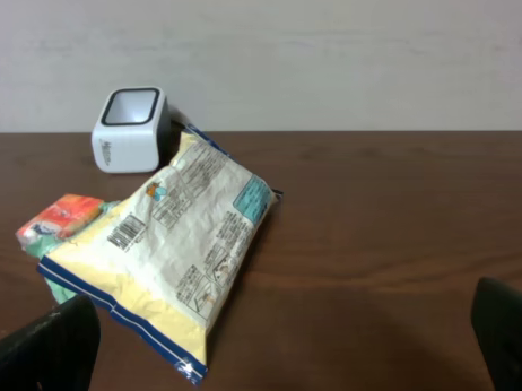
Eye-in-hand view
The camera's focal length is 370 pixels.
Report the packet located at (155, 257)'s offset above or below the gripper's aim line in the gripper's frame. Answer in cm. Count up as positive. -8.2
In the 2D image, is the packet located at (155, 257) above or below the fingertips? above
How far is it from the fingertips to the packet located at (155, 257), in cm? 18.6
